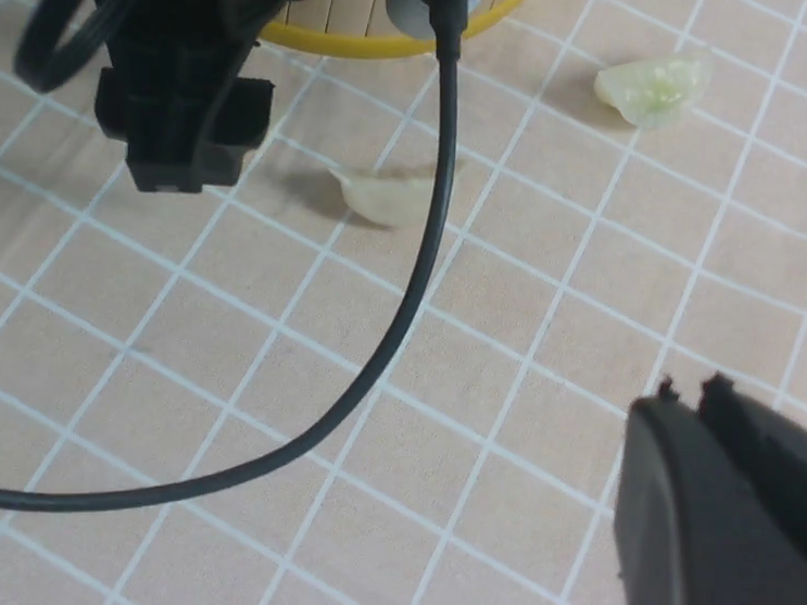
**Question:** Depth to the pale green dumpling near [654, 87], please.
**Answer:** around 18 inches

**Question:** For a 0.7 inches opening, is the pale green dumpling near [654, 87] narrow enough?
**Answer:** nope

